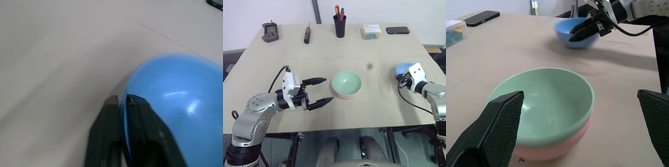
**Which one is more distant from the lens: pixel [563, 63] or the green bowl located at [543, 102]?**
Pixel [563, 63].

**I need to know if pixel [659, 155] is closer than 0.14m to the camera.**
Yep.

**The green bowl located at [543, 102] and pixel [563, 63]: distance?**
0.167m.

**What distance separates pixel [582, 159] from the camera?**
0.223m.

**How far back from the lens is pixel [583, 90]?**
0.245m.

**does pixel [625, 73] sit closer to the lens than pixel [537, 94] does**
Nope.

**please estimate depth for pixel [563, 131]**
0.178m.

